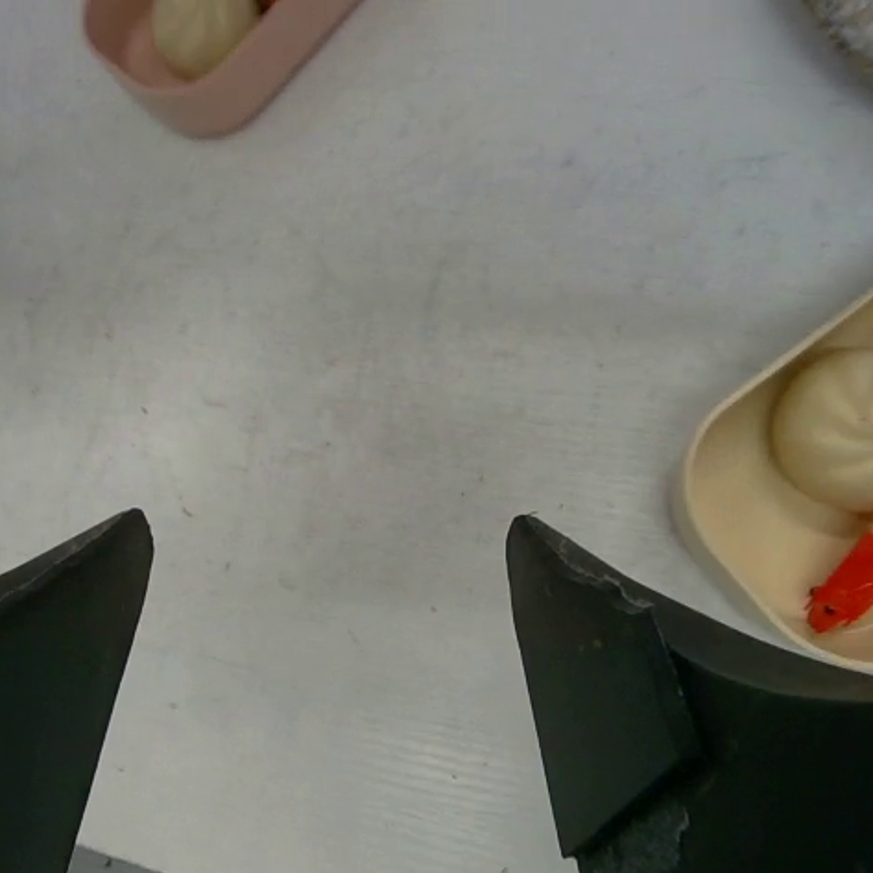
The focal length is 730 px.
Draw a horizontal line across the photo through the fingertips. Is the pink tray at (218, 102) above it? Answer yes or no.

Yes.

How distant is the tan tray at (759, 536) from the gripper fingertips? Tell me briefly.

The Euclidean distance from the gripper fingertips to the tan tray at (759, 536) is 8.0 inches.

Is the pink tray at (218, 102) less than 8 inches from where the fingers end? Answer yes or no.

no

